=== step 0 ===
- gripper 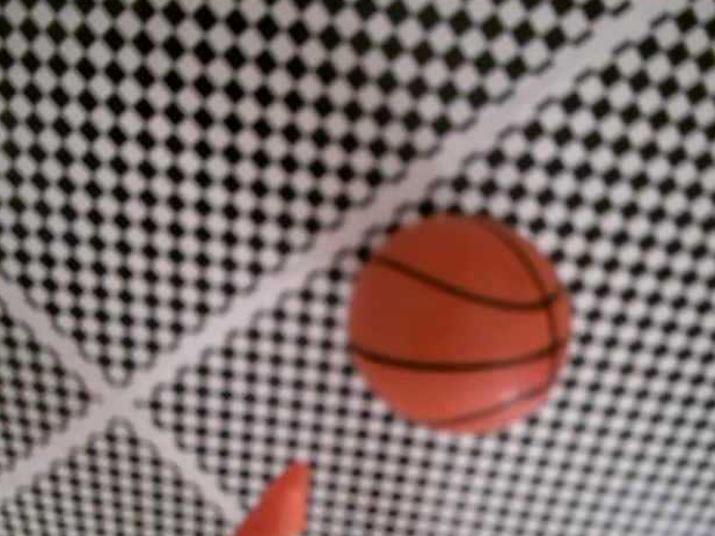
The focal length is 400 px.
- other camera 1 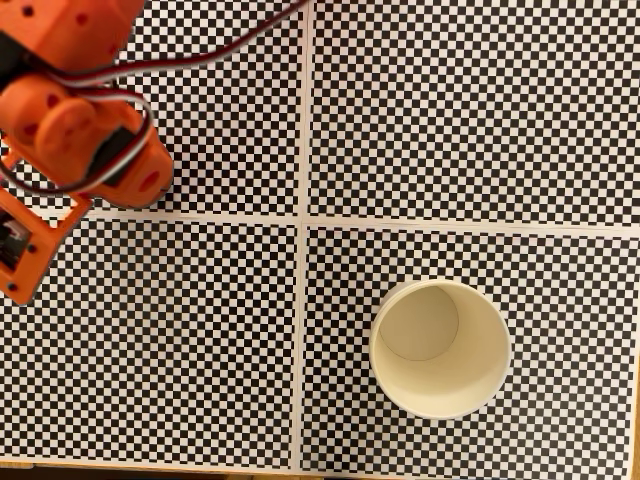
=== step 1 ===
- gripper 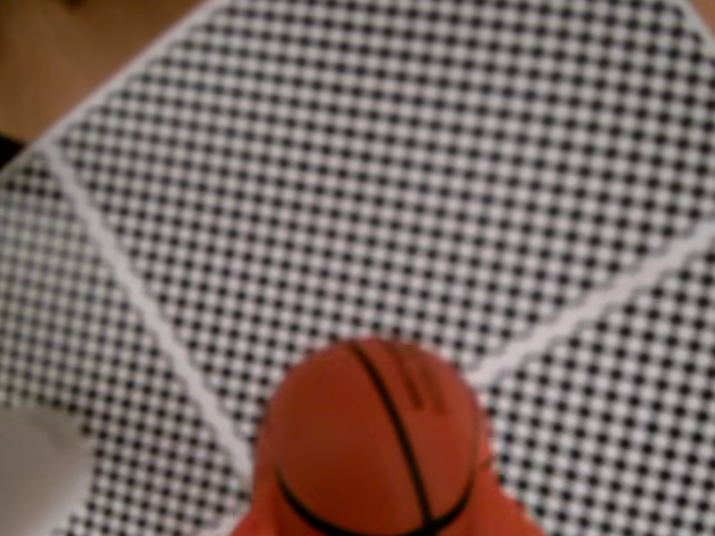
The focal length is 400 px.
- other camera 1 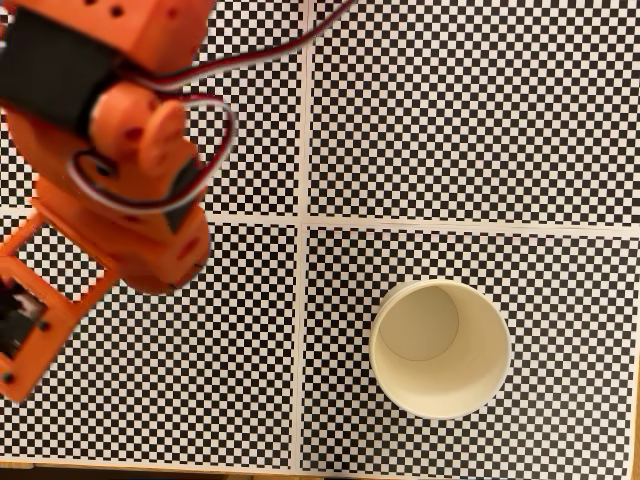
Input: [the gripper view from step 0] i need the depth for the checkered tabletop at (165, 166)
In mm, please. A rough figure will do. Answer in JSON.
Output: {"estimate_mm": 131}
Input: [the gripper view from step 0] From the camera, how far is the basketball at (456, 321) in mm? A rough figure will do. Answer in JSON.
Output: {"estimate_mm": 84}
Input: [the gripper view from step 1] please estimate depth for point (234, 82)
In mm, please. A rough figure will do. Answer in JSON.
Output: {"estimate_mm": 189}
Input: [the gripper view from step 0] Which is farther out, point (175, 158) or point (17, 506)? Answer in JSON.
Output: {"estimate": "point (17, 506)"}
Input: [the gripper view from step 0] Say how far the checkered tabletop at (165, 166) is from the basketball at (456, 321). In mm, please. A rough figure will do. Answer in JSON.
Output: {"estimate_mm": 105}
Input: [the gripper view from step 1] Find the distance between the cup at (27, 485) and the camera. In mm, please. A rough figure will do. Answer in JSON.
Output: {"estimate_mm": 154}
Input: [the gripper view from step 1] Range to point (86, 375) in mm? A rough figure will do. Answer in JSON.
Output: {"estimate_mm": 195}
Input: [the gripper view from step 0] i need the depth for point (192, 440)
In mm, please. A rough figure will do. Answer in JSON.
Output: {"estimate_mm": 162}
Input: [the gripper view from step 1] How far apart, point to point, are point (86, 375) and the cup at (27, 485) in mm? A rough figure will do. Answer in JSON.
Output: {"estimate_mm": 53}
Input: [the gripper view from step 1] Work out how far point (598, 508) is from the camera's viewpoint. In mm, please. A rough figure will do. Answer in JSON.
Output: {"estimate_mm": 168}
